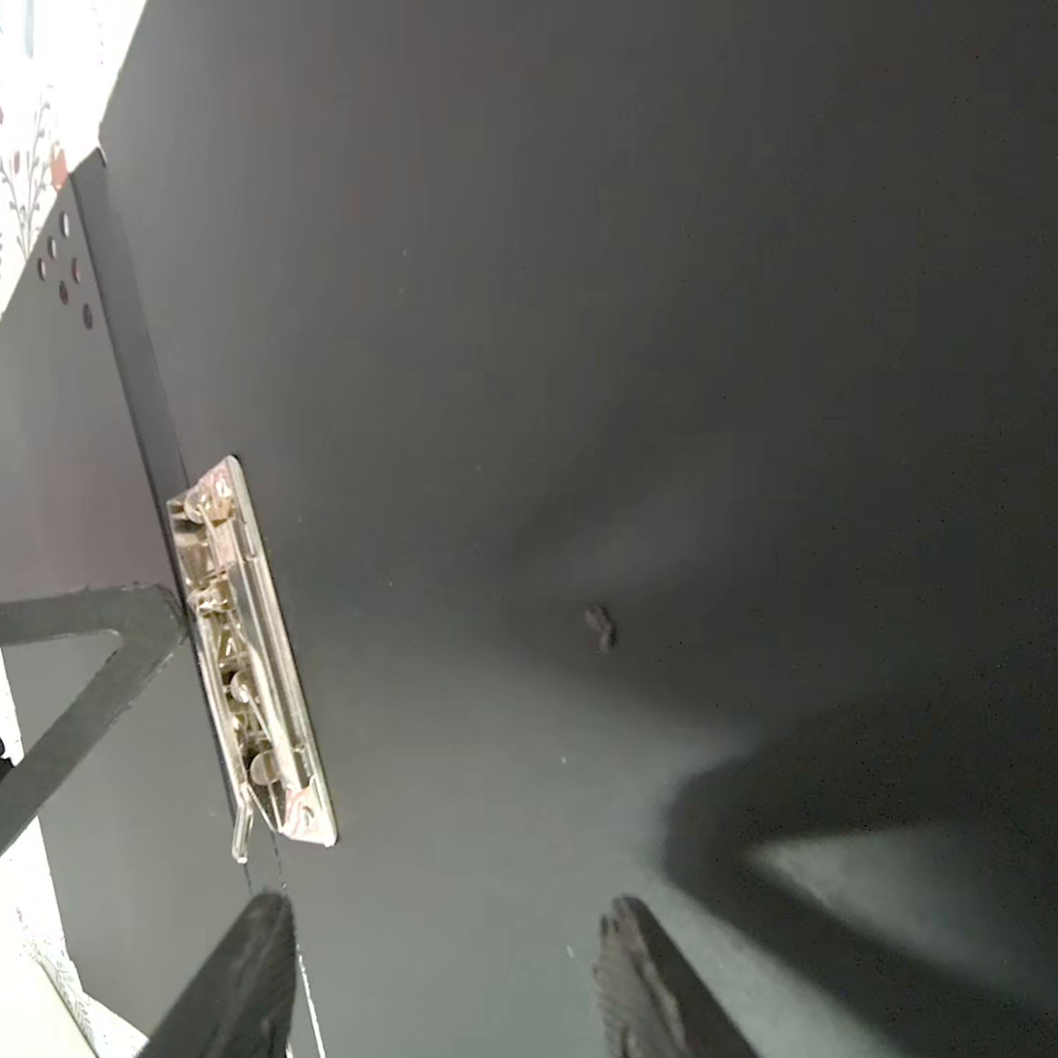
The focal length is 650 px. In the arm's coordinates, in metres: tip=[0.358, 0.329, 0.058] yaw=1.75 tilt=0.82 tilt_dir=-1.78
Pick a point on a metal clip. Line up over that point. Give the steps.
Metal clip: pixel (250, 673)
Spot straight below the gripper: (570, 833)
Error right in the image ≈ -0.095 m
Error up in the image ≈ 0.007 m
Image right, in the arm's axes = (cos(yaw), sin(yaw)) = (cos(1.75), sin(1.75)) = (-0.178, 0.984)
Image up, in the arm's axes = (-sin(yaw), cos(yaw)) = (-0.984, -0.178)
Move = error right × image right + error up × image up = -0.095 × (-0.178, 0.984) + 0.007 × (-0.984, -0.178) = (0.010, -0.095) m
Target = tip + move = (0.358, 0.329) + (0.010, -0.095) = (0.368, 0.234) m
Distance to move = √(0.010² + (-0.095)²) = 0.096 m
Already lined up (within 0.02 m)? 0.096 ≥ 0.02, so no
